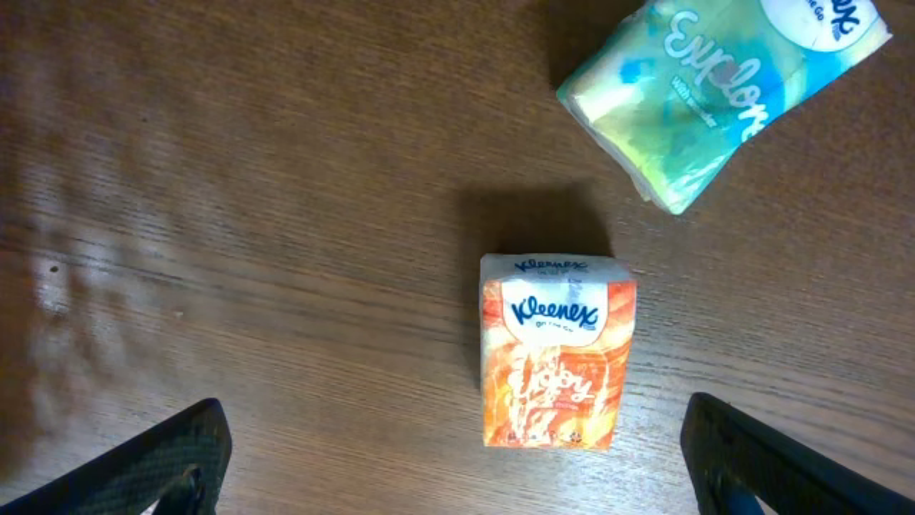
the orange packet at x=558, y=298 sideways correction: 1.3 inches right
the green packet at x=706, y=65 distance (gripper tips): 4.6 inches
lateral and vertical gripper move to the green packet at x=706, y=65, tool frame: 2.7 inches right, 2.5 inches up
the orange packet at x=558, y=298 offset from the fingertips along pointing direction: 2.5 inches
